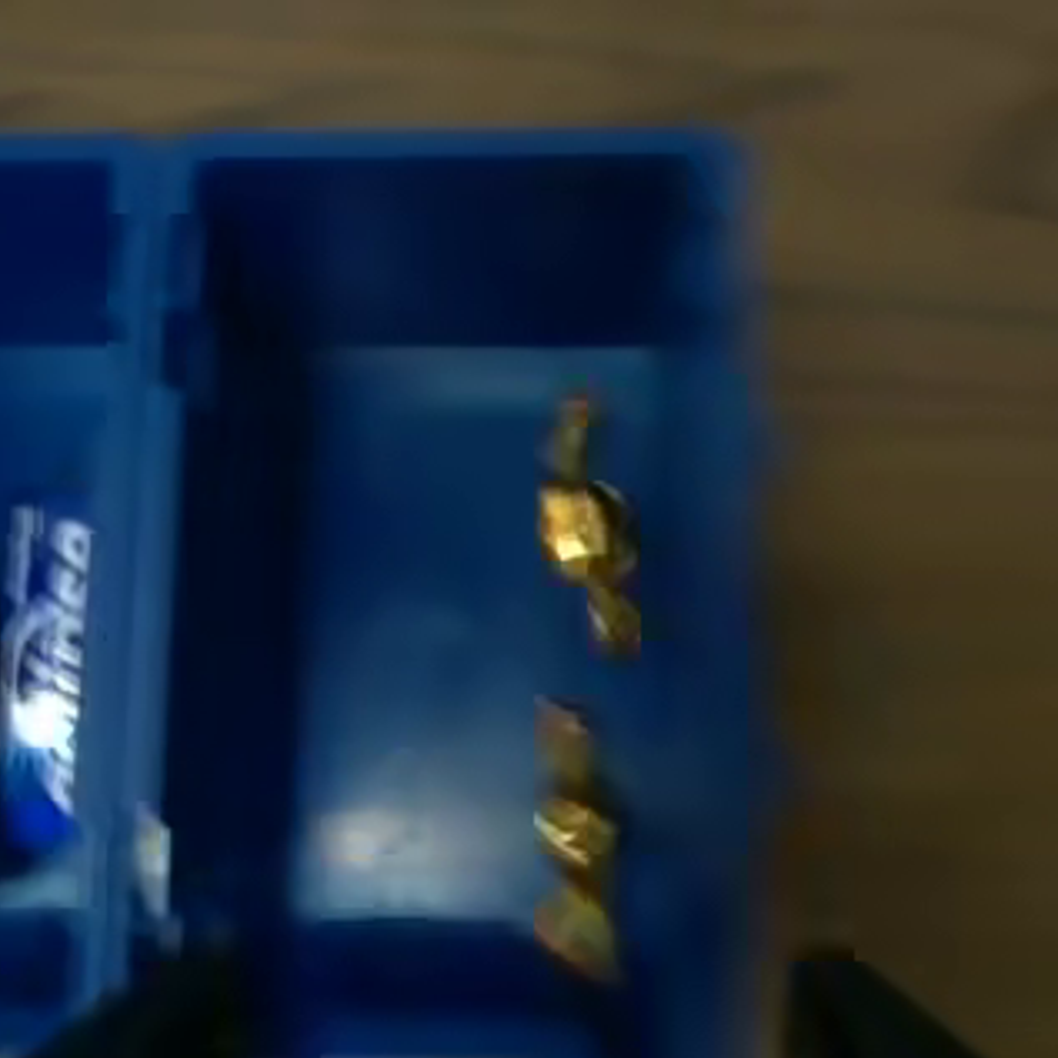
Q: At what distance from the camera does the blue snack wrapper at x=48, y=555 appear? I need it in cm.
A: Around 23.5 centimeters
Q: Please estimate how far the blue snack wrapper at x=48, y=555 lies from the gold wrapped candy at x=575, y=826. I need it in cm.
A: Around 12.9 centimeters
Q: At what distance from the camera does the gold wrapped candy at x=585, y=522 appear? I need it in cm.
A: Around 25.3 centimeters
